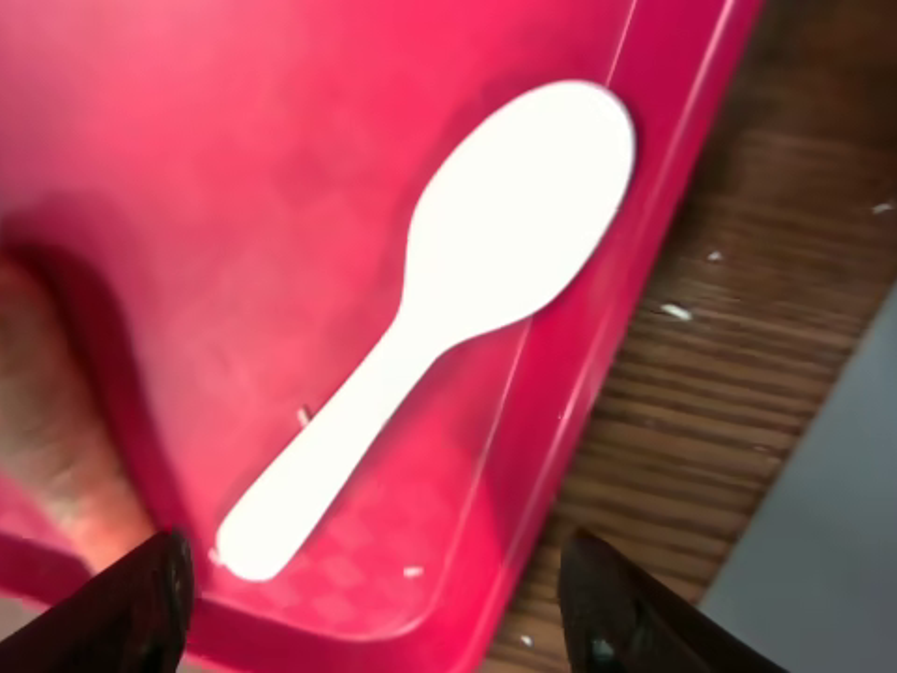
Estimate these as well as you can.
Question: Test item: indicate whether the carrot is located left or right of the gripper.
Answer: Left

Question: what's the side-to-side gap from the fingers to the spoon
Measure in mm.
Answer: Right by 13 millimeters

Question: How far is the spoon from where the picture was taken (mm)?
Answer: ~128 millimeters

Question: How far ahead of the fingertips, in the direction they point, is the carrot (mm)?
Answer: ~50 millimeters

